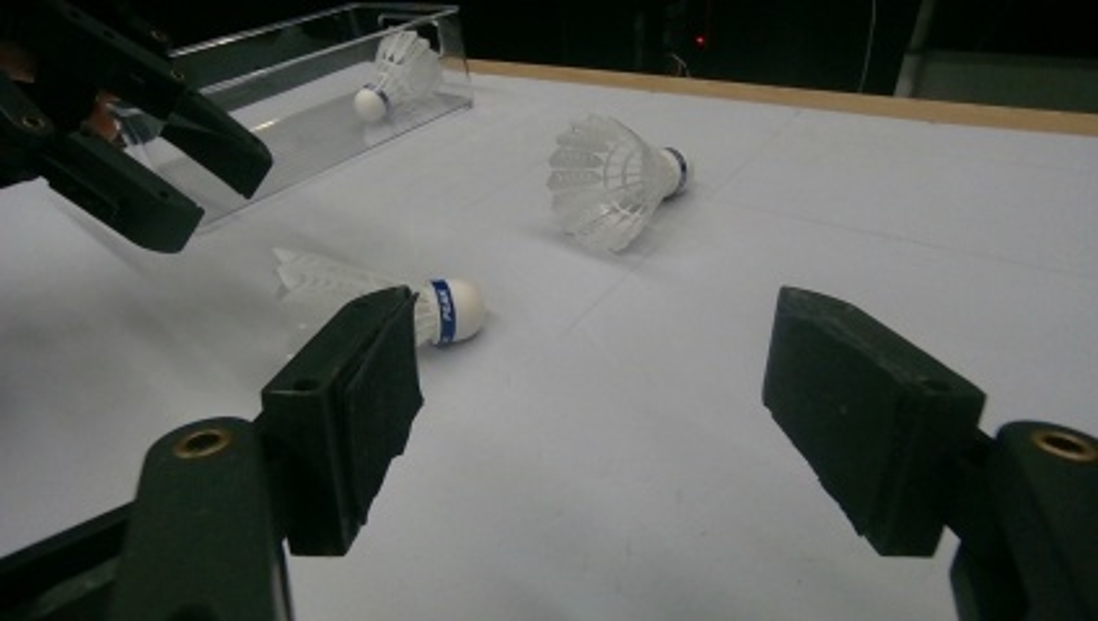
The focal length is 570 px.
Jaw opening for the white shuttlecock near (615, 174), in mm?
In reality, the white shuttlecock near (615, 174) is 60 millimeters wide.
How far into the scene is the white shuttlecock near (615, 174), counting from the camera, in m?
The white shuttlecock near (615, 174) is at a depth of 0.275 meters.
